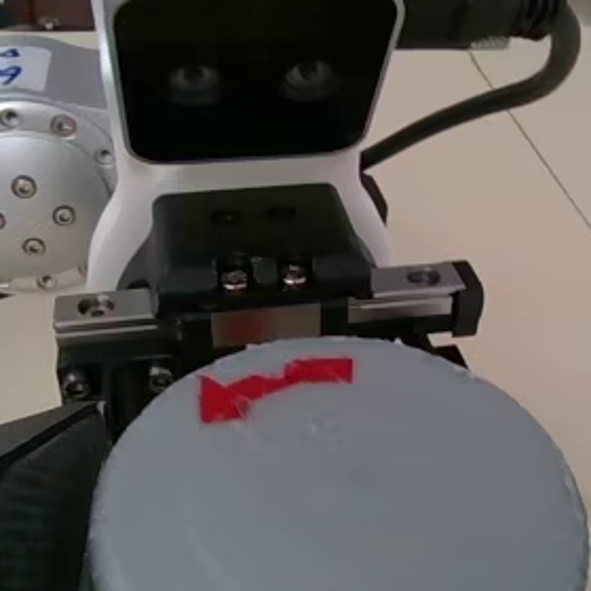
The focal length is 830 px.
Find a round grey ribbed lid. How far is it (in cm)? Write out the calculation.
Pixel: (338, 570)
Edges: (91, 562), (587, 562)
Apparent span = 587 − 91 = 496 px
Real span ≈ 4.5 cm
Distance from the camera = focal length × real span ÷ apparent span = 830 × 4.5 ÷ 496 = 7.5 cm
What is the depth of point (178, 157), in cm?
13.8
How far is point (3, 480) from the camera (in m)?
0.070
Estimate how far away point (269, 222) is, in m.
0.146
